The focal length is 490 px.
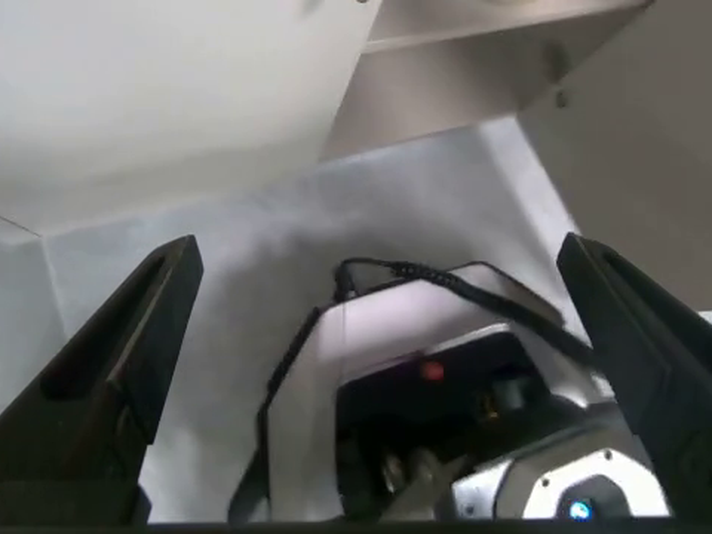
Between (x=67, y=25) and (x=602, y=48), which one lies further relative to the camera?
(x=602, y=48)

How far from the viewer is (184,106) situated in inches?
15.99

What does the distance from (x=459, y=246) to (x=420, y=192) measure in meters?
0.126

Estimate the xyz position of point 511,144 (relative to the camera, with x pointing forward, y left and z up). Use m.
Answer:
(0.964, -0.303, 0.241)

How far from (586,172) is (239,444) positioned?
0.697 meters

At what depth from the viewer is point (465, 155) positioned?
3.086ft

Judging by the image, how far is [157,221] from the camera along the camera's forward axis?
31.21 inches

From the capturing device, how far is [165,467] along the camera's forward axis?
0.739 metres

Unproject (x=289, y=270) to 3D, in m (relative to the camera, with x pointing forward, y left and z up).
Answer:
(0.837, 0.117, -0.007)

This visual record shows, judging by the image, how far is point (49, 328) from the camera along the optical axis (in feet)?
2.290

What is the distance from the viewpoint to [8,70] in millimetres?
292

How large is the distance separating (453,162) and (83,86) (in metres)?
0.712

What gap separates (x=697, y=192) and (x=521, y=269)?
36.0cm

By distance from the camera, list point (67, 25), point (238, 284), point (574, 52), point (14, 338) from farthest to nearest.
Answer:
1. point (238, 284)
2. point (574, 52)
3. point (14, 338)
4. point (67, 25)

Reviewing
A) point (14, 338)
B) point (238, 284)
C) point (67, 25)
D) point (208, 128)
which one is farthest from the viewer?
point (238, 284)

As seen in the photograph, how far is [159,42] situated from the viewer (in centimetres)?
31.4

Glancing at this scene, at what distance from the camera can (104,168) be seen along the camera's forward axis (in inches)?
18.45

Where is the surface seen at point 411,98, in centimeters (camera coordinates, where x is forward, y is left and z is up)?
(78.7, -8.8, 27.1)

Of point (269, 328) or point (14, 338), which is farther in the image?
point (269, 328)

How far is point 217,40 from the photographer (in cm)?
33.3

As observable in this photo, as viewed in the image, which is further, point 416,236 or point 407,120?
point 416,236

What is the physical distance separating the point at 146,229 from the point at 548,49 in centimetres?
68.9

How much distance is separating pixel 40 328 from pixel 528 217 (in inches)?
33.71
